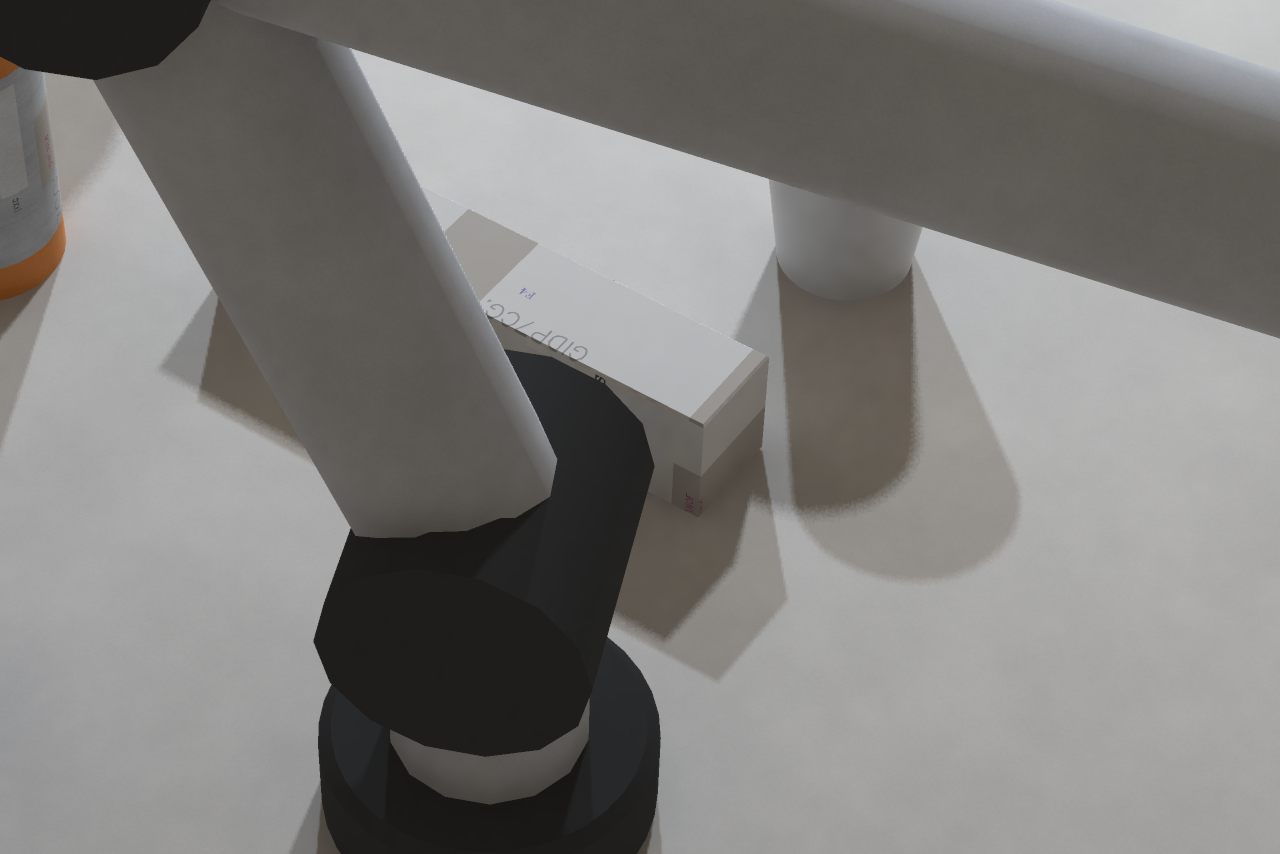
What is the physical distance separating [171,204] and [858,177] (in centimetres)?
17.7

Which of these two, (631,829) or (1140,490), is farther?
(1140,490)

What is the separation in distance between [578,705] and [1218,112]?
0.839 feet

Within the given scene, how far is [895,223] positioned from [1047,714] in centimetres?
19.0

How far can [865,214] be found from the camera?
1139mm

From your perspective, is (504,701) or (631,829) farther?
(631,829)

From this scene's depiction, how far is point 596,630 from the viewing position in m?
0.92

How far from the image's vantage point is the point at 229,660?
41.72 inches

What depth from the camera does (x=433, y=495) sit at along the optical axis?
2.919ft

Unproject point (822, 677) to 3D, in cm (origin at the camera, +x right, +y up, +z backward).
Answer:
(5.8, -7.9, -106.2)

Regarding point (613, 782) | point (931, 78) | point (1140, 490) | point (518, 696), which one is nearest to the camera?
point (931, 78)

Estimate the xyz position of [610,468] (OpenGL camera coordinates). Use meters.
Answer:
(-0.008, -0.012, -0.937)

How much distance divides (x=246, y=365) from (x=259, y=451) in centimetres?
4.0

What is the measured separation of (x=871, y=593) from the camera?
3.563 feet

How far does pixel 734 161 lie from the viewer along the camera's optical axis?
79.0 cm

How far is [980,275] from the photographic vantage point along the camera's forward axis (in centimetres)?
118.8

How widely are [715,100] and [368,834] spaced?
11.79 inches

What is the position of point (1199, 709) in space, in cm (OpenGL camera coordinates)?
(17.6, -8.9, -105.7)

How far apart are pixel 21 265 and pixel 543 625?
34.2cm

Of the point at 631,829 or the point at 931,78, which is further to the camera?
the point at 631,829

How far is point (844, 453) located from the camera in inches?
44.40

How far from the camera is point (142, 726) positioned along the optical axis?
3.415 feet

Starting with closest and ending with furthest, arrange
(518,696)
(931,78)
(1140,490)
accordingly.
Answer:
(931,78)
(518,696)
(1140,490)
